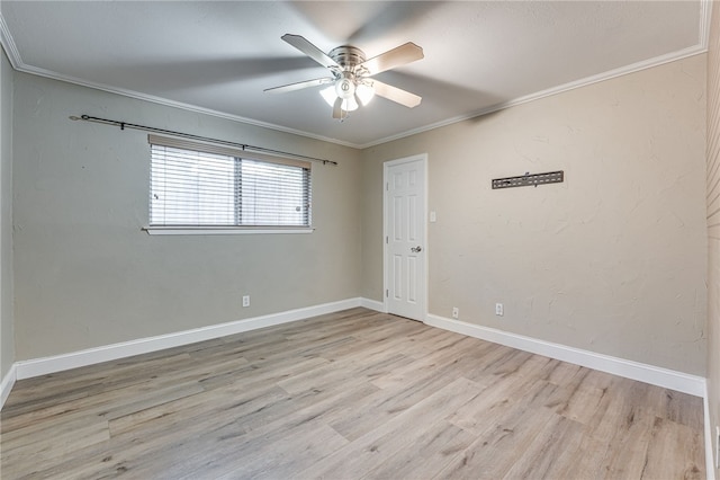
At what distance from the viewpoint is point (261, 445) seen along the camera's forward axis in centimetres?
177

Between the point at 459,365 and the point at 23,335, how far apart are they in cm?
358

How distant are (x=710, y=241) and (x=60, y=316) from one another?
4.78 meters

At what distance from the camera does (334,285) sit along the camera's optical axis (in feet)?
15.2

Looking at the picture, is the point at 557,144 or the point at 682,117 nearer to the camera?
the point at 682,117

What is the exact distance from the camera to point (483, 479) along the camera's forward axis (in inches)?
60.1

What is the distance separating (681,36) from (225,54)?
3.08 metres

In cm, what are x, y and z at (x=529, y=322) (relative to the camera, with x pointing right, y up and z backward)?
(166, -81, -311)

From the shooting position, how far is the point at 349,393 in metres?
2.32

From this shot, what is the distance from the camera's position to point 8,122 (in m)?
2.36

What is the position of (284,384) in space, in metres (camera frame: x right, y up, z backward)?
(-0.59, -1.11, -2.45)

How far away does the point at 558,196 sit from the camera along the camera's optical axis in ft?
9.56

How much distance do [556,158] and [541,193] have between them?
0.33 metres

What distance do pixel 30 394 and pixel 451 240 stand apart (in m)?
3.91

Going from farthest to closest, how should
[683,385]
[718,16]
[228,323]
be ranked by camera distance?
[228,323], [683,385], [718,16]

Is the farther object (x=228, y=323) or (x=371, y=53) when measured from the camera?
(x=228, y=323)

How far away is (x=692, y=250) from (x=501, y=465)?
2.08 meters

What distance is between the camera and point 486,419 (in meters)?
2.01

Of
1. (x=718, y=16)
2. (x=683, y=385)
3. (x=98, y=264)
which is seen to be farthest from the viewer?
(x=98, y=264)

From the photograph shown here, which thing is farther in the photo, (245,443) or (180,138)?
(180,138)

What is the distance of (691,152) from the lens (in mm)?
2273

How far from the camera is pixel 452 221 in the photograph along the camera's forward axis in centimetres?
375

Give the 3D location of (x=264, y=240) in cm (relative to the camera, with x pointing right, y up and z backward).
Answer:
(-117, -1, -391)
